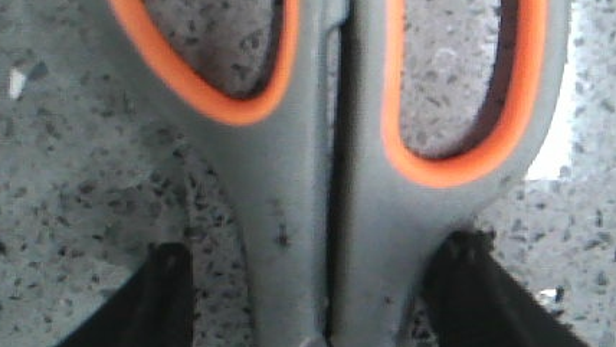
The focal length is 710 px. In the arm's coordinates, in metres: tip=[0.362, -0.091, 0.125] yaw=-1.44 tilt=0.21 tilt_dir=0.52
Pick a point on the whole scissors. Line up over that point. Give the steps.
Whole scissors: pixel (382, 213)
Spot straight below the gripper: (321, 290)
Error right in the picture ≈ 0.009 m
Error up in the picture ≈ 0.013 m
Picture right, in the arm's axes = (cos(yaw), sin(yaw)) = (cos(-1.44), sin(-1.44)) = (0.130, -0.991)
Picture up, in the arm's axes = (-sin(yaw), cos(yaw)) = (0.991, 0.130)
Move = error right * picture right + error up * picture up = 0.009 * (0.130, -0.991) + 0.013 * (0.991, 0.130) = (0.014, -0.007) m
Goal = tip + move = (0.362, -0.091) + (0.014, -0.007) = (0.376, -0.098) m
Length of the move = sqrt(0.014^2 + (-0.007)^2) = 0.016 m
Lined up to begin with (within 0.02 m)? 0.016 < 0.02, so yes
